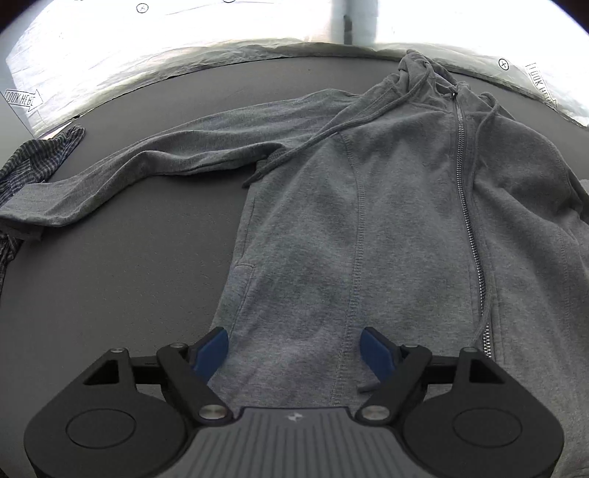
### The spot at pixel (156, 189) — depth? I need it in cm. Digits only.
24.9

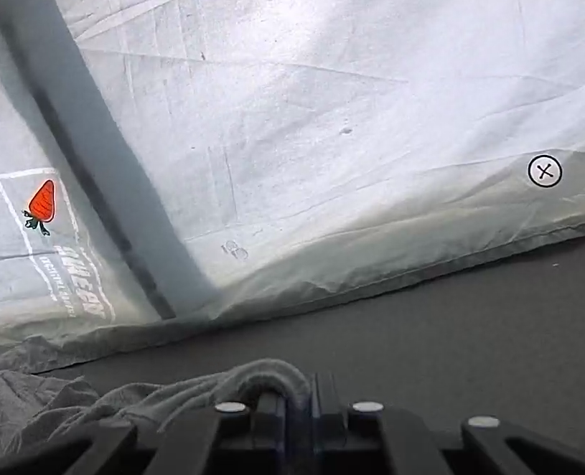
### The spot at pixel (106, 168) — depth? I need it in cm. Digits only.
41.8

